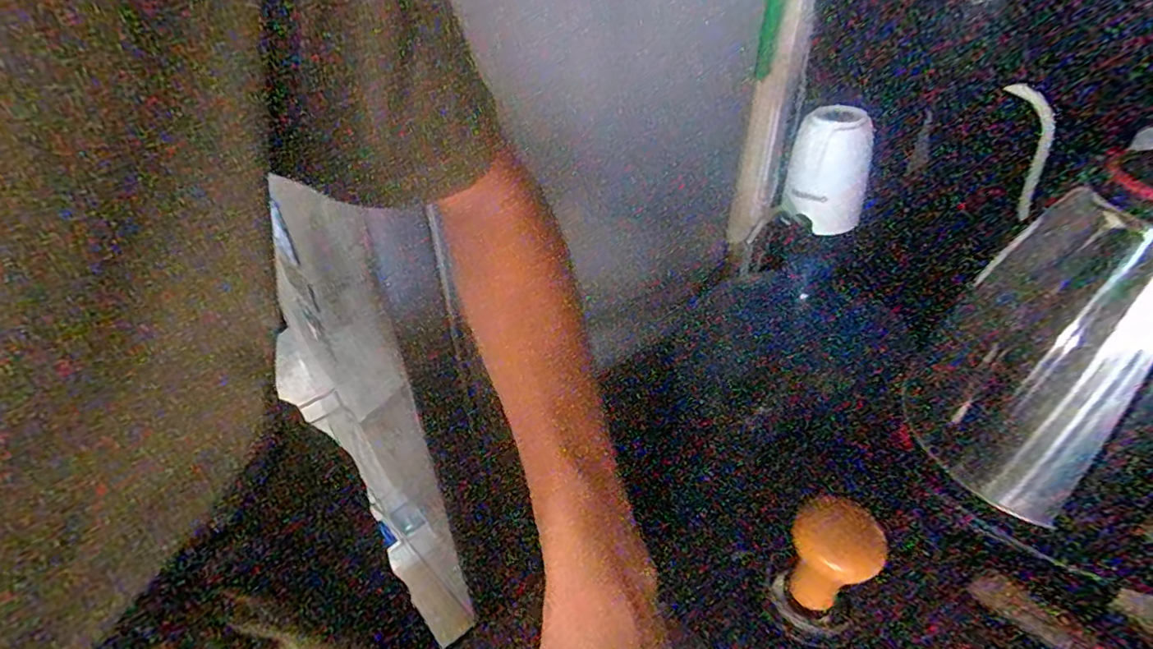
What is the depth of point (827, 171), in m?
0.48
